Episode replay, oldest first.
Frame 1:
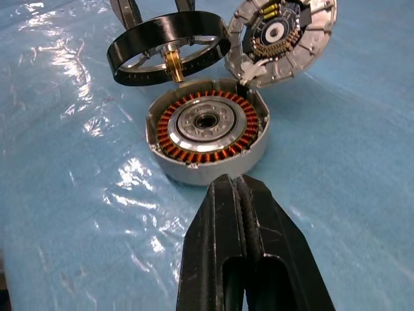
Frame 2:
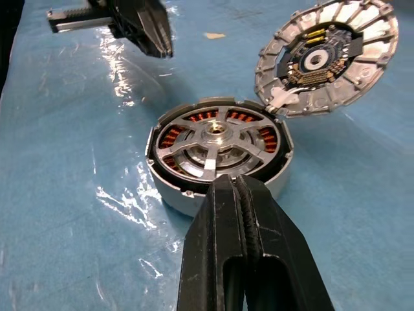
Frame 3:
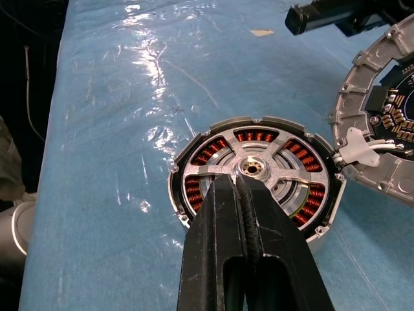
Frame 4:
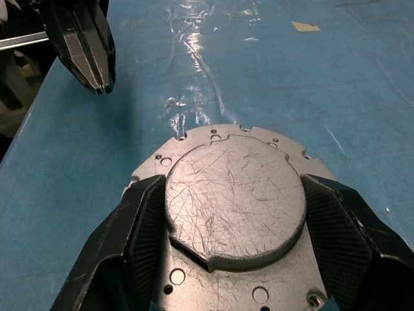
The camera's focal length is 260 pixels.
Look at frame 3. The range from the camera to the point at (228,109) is 238 mm.
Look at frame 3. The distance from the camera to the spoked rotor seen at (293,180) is 130 mm.
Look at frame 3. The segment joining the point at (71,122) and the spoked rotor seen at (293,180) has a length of 233 mm.
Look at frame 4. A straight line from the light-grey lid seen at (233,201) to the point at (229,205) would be 2 mm long.
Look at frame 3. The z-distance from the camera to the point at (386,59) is 124 mm.
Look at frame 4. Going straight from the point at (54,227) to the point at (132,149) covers 68 mm.
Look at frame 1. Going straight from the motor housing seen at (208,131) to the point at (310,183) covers 83 mm.
